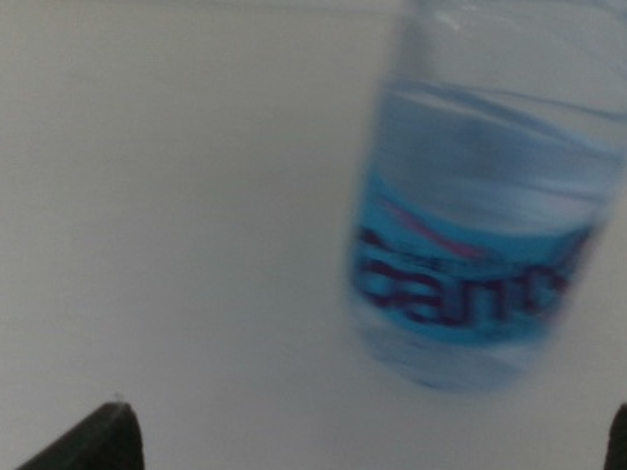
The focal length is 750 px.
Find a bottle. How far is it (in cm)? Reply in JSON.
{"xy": [459, 277], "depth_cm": 18.8}
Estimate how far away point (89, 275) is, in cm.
24.3
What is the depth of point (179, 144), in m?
0.314
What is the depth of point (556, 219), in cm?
18.2
